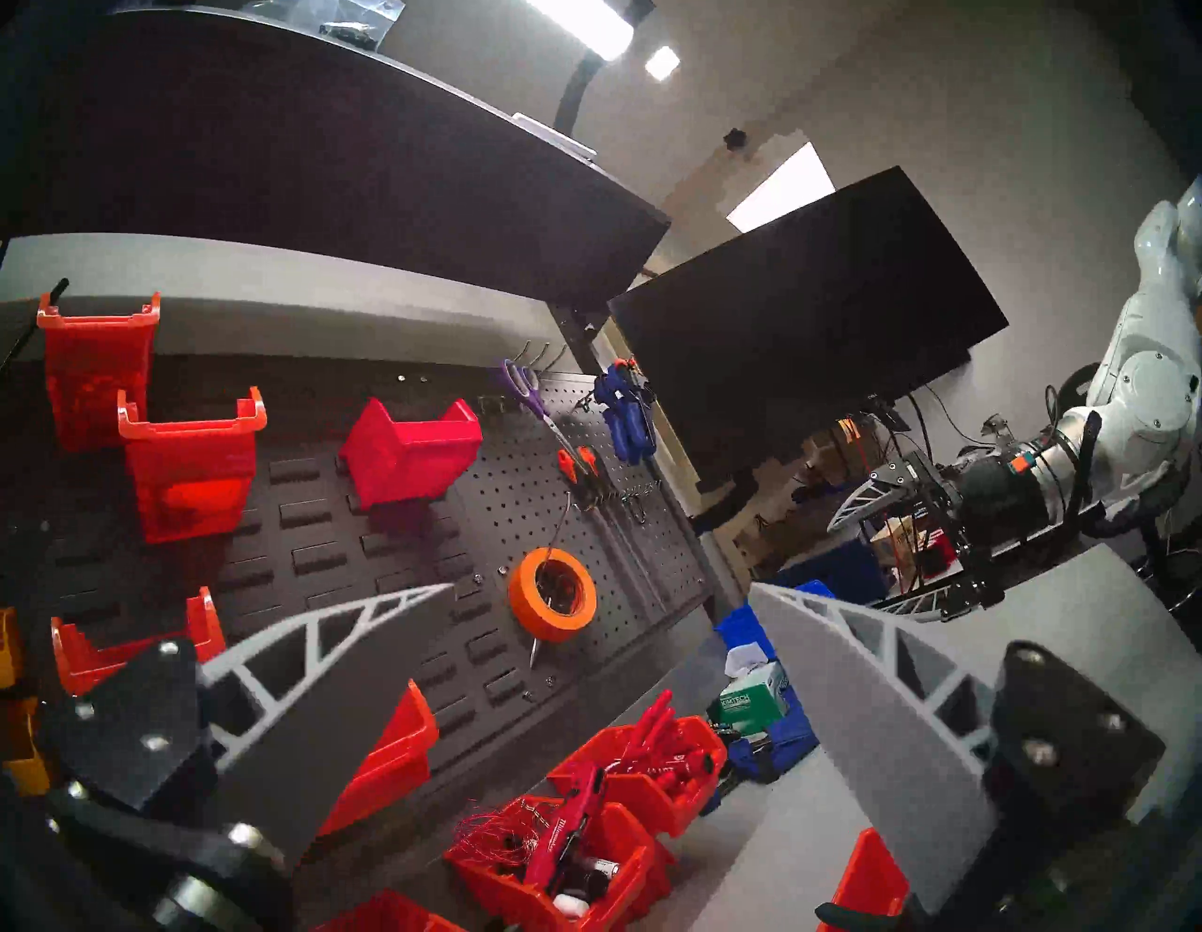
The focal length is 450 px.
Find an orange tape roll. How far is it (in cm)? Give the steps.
Pixel: (552, 626)
Endpoints: (524, 558), (579, 630)
Apparent size = sqrt((579 - 524)^2 + (630 - 558)^2) = 91 px
True size: about 11.3 cm
Distance = focal length * true size / apparent size = 450 * 11.3 / 91 = 55.9 cm
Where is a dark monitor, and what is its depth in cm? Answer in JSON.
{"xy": [849, 299], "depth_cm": 70.9}
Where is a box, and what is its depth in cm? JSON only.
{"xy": [749, 703], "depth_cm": 68.0}
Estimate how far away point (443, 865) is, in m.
0.35
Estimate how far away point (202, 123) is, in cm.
34.8
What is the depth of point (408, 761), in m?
0.27
